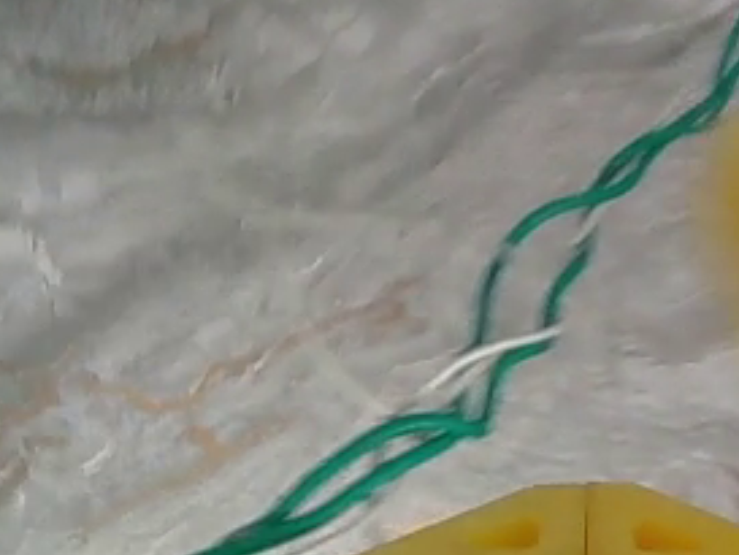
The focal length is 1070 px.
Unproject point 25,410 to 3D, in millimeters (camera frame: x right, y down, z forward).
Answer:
(-69, 26, 237)

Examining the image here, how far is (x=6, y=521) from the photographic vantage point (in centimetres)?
23.4

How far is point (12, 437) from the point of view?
9.29 inches

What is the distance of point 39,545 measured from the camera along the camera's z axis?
0.23m

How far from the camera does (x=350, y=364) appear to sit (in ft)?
0.84

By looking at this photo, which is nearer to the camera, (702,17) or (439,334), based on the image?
(439,334)

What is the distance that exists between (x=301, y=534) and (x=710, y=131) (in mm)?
153

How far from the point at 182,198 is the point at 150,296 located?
0.02m

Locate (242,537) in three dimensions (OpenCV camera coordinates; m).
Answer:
(-0.026, 0.055, 0.246)

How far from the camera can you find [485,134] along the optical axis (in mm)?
272

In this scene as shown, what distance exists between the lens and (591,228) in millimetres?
278

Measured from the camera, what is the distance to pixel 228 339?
249mm

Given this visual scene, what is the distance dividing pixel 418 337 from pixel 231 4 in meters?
0.09

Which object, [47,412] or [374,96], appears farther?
[374,96]

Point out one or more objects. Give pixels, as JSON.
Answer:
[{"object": "dark green cable", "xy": [583, 209]}]

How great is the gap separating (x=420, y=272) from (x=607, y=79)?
0.08 meters

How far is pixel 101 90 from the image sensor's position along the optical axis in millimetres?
247
